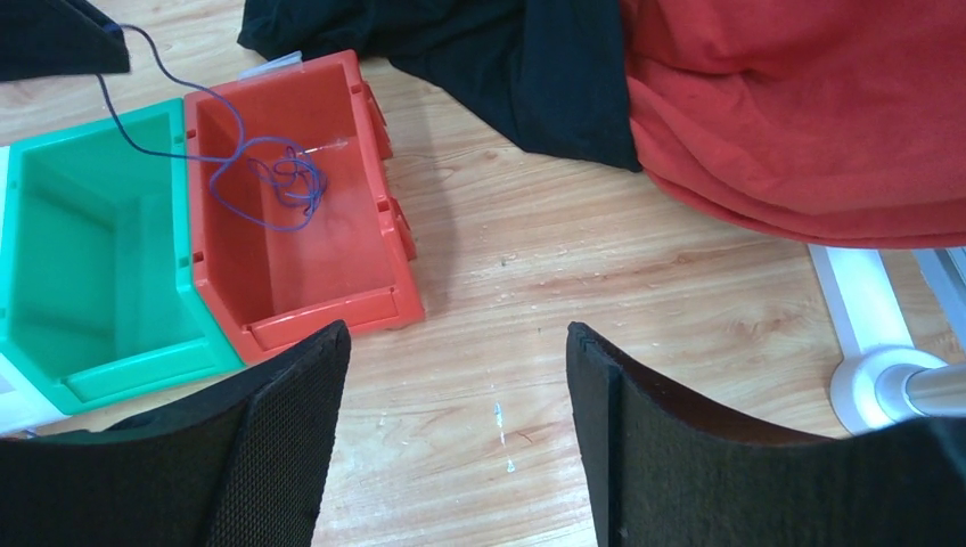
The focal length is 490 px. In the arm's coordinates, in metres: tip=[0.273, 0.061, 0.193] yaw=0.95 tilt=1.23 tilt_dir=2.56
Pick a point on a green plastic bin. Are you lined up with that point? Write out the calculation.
Green plastic bin: at (112, 335)
Spot straight below the gripper: (500, 400)
Offset right in the image ≈ -0.282 m
Offset up in the image ≈ 0.045 m
Image right, in the arm's axes = (cos(yaw), sin(yaw)) = (cos(0.95), sin(0.95)) = (0.582, 0.813)
Image up, in the arm's axes = (-sin(yaw), cos(yaw)) = (-0.813, 0.582)
Move = offset right × image right + offset up × image up = -0.282 × (0.582, 0.813) + 0.045 × (-0.813, 0.582) = (-0.201, -0.203) m
New position = tip + move = (0.273, 0.061) + (-0.201, -0.203) = (0.072, -0.142) m
Distance to move = √((-0.201)² + (-0.203)²) = 0.286 m
Lined up (within 0.02 m)? 0.286 ≥ 0.02, so no
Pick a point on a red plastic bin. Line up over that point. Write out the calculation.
Red plastic bin: at (283, 282)
Spot straight below the gripper: (500, 400)
Offset right in the image ≈ -0.159 m
Offset up in the image ≈ 0.084 m
Image right, in the arm's axes = (cos(yaw), sin(yaw)) = (cos(0.95), sin(0.95)) = (0.582, 0.813)
Image up, in the arm's axes = (-sin(yaw), cos(yaw)) = (-0.813, 0.582)
Move = offset right × image right + offset up × image up = -0.159 × (0.582, 0.813) + 0.084 × (-0.813, 0.582) = (-0.161, -0.080) m
New position = tip + move = (0.273, 0.061) + (-0.161, -0.080) = (0.112, -0.019) m
Distance to move = √((-0.161)² + (-0.080)²) = 0.180 m
Lined up to begin with (within 0.02 m)? 0.180 ≥ 0.02, so no
